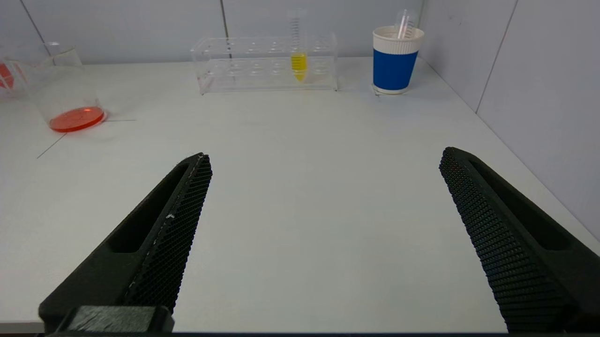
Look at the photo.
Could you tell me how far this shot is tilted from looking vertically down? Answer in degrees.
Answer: 53°.
